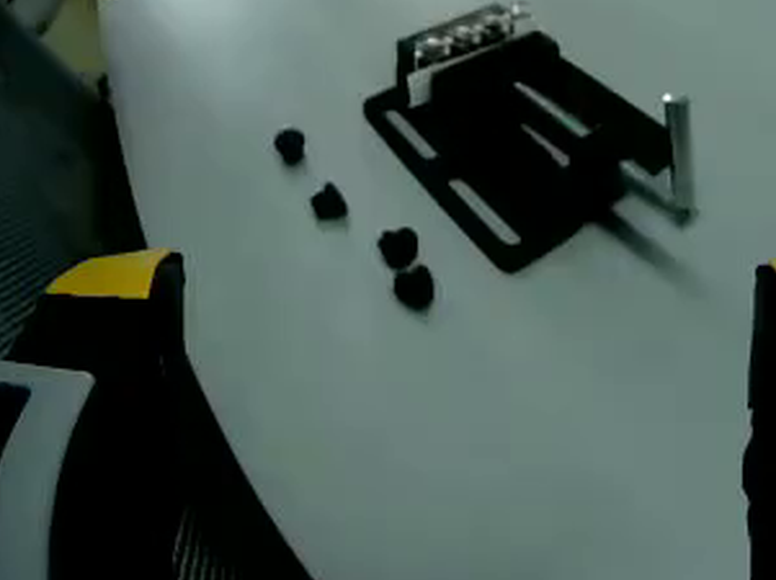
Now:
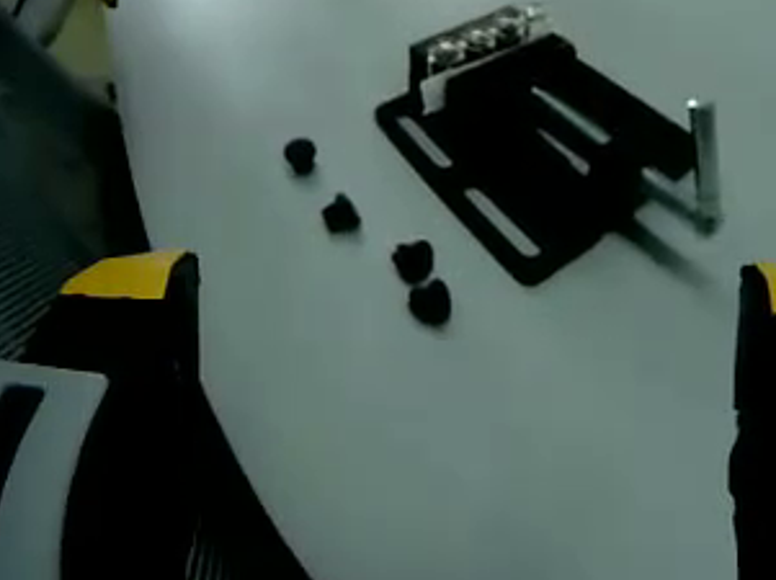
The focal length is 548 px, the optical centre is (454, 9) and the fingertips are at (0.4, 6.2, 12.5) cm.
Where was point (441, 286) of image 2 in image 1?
[425, 272]
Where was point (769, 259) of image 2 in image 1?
out of view
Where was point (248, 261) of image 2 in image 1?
[239, 250]
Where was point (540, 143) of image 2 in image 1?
[522, 136]
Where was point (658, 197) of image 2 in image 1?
[637, 189]
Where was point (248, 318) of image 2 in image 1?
[238, 304]
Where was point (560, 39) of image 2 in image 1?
[544, 37]
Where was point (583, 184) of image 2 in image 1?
[564, 176]
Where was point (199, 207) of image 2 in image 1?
[192, 197]
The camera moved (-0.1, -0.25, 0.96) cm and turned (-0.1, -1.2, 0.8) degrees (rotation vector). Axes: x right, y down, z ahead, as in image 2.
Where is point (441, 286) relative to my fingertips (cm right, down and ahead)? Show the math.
Match in image 1: (425, 272)
Lens distortion: too large to triangulate
Depth by eye ≈ 21.7 cm
Right of the camera ≈ -0.6 cm
Down from the camera ≈ 12.0 cm
From the fingertips = (right, down, depth) − fingertips = (-0.6, 12.0, 21.7) − (0.4, 6.2, 12.5) = (-1.0, 5.8, 9.2) cm
Between the fingers? no
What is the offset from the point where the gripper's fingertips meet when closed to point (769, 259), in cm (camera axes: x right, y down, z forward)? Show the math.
Match in image 1: out of view, so can't triangulate
Depth by eye ≈ 22.3 cm
Right of the camera ≈ 15.9 cm
Down from the camera ≈ 12.6 cm
From the fingertips = (right, down, depth) − fingertips = (15.9, 12.6, 22.3) − (0.4, 6.2, 12.5) = (15.5, 6.4, 9.8) cm
Between the fingers? no
